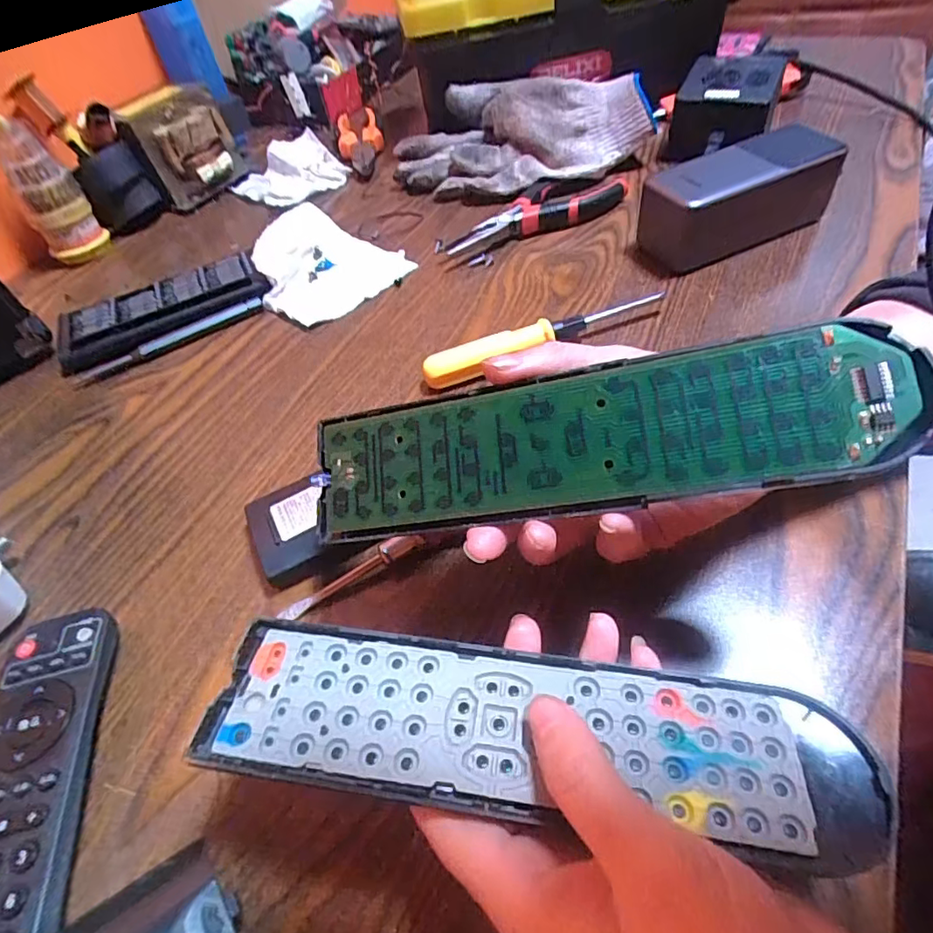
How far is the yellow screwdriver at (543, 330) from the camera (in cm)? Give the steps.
Edge pixels: (423, 377), (664, 297)
True size across the line of sight ~ 15.8 cm
Size in the image = sqrt((664 - 423)**2 + (377 - 297)**2) = 254 px
Focal length ~ 550 px
Distance from the camera = focal length * true size / size in the image = 550 * 15.8 / 254 = 34.2 cm
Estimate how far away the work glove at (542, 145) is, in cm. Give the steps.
Edge pixels: (394, 152), (656, 124)
True size across the line of sight ~ 24.2 cm
Size in the image = sqrt((656 - 394)**2 + (152 - 124)**2) = 263 px
Distance from the camera = focal length * true size / size in the image = 550 * 24.2 / 263 = 50.6 cm
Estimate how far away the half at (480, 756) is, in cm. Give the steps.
Edge pixels: (230, 682), (894, 800)
True size across the line of sight ~ 20.6 cm
Size in the image = sqrt((894 - 230)**2 + (800 - 682)**2) = 674 px
Distance from the camera = focal length * true size / size in the image = 550 * 20.6 / 674 = 16.8 cm
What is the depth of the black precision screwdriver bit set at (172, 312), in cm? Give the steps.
Edge pixels: (56, 355), (268, 281)
True size across the line of sight ~ 16.6 cm
Size in the image = sqrt((268 - 56)**2 + (355 - 281)**2) = 225 px
Distance from the camera = focal length * true size / size in the image = 550 * 16.6 / 225 = 40.6 cm
